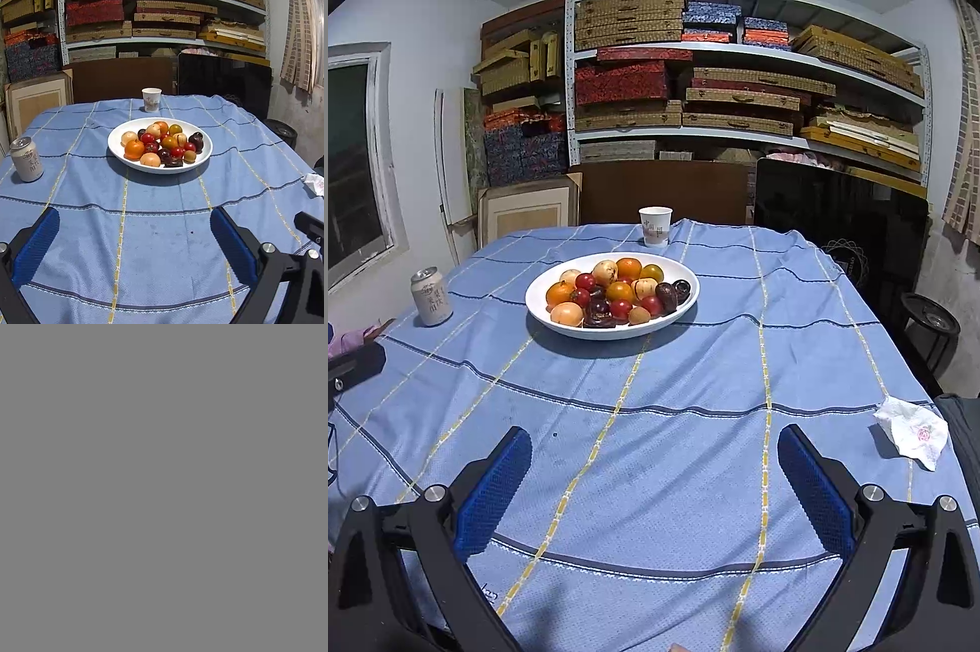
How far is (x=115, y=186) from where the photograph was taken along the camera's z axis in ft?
1.176

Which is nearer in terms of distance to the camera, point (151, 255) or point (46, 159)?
point (151, 255)

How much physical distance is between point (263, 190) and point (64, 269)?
400 mm

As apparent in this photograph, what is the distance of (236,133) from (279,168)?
187 millimetres

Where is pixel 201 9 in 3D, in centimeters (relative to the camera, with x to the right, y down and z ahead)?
(41.3, -131.1, 119.6)

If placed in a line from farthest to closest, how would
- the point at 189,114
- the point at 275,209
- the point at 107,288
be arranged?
the point at 189,114, the point at 275,209, the point at 107,288

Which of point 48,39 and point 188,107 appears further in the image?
point 48,39

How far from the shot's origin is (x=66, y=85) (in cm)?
122.7

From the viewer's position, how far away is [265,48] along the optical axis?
4.498ft

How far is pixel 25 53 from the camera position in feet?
3.529

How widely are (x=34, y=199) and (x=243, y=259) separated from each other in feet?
1.217

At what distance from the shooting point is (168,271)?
22.6 centimetres

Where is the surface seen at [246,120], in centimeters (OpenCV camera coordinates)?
(33.6, -15.8, 66.4)

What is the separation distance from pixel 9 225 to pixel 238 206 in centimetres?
43.0

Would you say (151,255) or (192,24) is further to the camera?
(192,24)

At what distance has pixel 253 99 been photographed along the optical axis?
5.149 ft

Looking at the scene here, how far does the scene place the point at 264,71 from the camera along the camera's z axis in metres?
1.434

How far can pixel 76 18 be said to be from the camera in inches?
37.00

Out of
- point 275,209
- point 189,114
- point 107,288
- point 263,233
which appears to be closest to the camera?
point 107,288

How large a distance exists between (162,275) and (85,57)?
1.555m

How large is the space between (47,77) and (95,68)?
1.345 ft

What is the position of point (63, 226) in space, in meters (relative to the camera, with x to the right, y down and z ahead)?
(-0.161, 0.111, 0.266)

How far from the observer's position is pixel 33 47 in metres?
1.102
